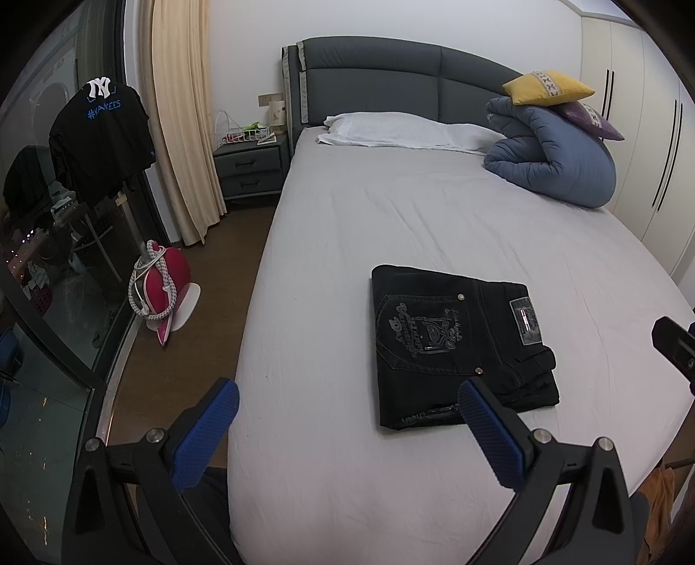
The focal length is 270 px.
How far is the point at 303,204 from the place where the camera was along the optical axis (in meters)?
0.661

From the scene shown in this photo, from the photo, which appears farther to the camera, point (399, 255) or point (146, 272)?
point (146, 272)

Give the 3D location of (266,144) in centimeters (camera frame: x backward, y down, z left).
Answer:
(-149.8, -101.6, 51.4)

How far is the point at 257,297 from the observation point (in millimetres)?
434

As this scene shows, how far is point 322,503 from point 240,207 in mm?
2120

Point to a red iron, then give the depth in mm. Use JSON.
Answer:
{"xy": [161, 291], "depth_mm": 1113}

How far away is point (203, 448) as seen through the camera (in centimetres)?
7.4

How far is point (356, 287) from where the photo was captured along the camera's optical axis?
0.450m

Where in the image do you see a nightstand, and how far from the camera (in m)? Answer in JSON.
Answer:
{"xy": [250, 167], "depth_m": 1.601}

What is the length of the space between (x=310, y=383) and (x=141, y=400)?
1.170 metres

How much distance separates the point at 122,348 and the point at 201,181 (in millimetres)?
1182

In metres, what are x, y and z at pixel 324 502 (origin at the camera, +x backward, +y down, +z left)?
(-0.227, 0.224, 0.021)

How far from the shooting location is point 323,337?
380 millimetres

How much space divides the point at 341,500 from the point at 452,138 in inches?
66.15

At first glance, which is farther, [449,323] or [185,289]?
[185,289]

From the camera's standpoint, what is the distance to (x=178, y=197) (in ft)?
4.520

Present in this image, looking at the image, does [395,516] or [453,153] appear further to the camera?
[453,153]

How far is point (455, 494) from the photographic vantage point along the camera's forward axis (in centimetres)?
22.4

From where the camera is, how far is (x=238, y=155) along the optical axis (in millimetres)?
1528

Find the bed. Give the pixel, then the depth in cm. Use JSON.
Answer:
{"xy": [391, 226], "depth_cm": 58.5}
